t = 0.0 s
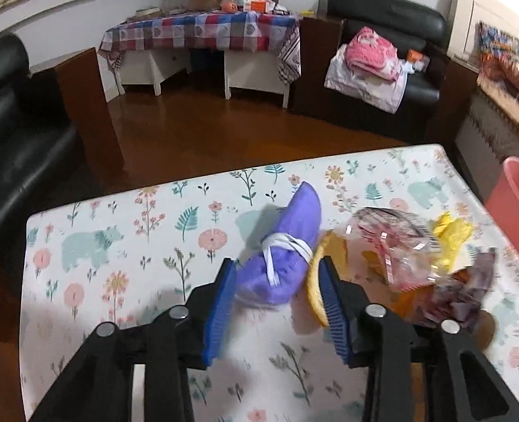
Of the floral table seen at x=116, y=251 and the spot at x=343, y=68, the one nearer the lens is the floral table seen at x=116, y=251.
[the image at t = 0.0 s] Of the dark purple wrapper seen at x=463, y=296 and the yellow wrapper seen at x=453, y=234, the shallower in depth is the dark purple wrapper.
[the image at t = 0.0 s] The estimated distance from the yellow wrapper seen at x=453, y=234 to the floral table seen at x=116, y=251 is 298mm.
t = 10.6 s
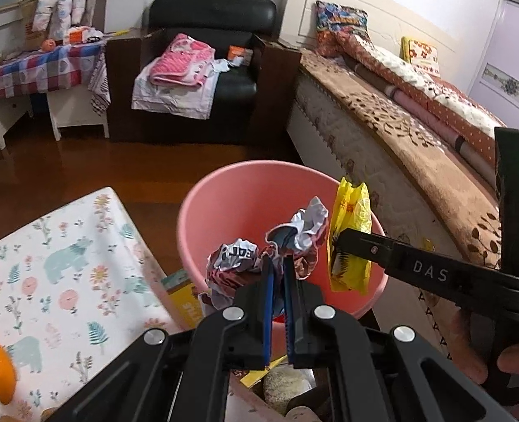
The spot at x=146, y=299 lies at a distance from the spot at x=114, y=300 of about 34mm.
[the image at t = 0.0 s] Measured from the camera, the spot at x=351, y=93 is 1051mm away.
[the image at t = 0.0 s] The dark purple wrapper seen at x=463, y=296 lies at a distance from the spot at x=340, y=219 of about 128mm.
